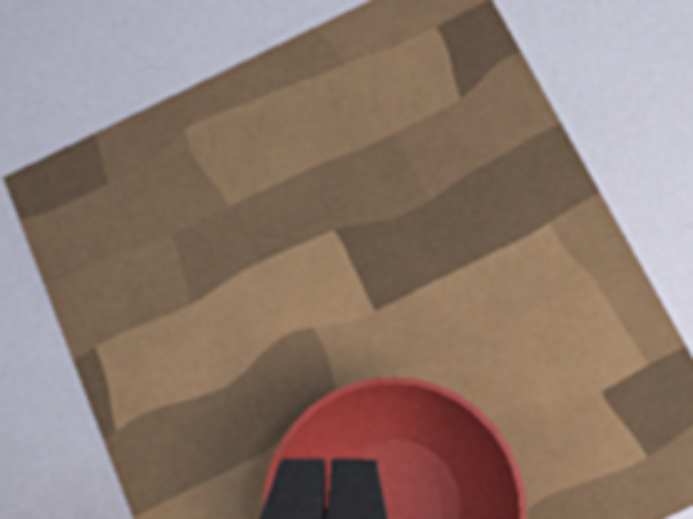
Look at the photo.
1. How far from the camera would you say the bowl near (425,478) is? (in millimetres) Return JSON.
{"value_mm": 357}
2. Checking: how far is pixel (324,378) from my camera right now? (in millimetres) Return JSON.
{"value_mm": 381}
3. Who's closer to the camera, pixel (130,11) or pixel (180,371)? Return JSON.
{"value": "pixel (180,371)"}
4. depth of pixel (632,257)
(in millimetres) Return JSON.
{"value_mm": 381}
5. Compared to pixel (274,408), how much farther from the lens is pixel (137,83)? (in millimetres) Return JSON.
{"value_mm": 64}
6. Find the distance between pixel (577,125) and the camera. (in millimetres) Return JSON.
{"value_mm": 406}
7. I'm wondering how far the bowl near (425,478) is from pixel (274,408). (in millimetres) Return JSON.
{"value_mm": 88}
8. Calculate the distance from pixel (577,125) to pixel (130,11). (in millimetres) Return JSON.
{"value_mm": 271}
